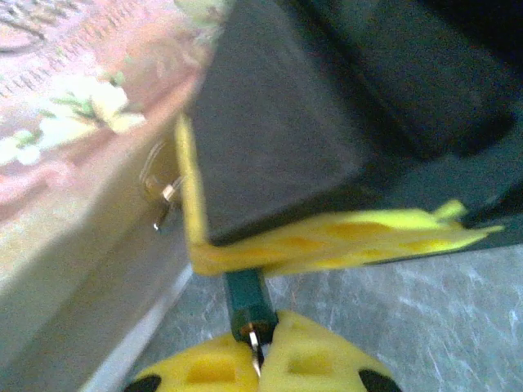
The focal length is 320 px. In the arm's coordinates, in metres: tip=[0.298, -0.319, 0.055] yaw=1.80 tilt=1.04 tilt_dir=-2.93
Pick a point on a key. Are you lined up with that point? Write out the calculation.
Key: pixel (255, 336)
Spot straight below the gripper: (261, 315)
Error right in the image ≈ -0.002 m
Error up in the image ≈ -0.010 m
Image right, in the arm's axes = (cos(yaw), sin(yaw)) = (cos(1.80), sin(1.80)) = (-0.227, 0.974)
Image up, in the arm's axes = (-sin(yaw), cos(yaw)) = (-0.974, -0.227)
Move = error right × image right + error up × image up = -0.002 × (-0.227, 0.974) + (-0.010) × (-0.974, -0.227) = (0.010, 0.000) m
Goal = tip + move = (0.298, -0.319) + (0.010, 0.000) = (0.308, -0.319) m
Length of the move = √(0.010² + 0.000²) = 0.010 m
Lined up (within 0.02 m)? 0.010 < 0.02, so yes
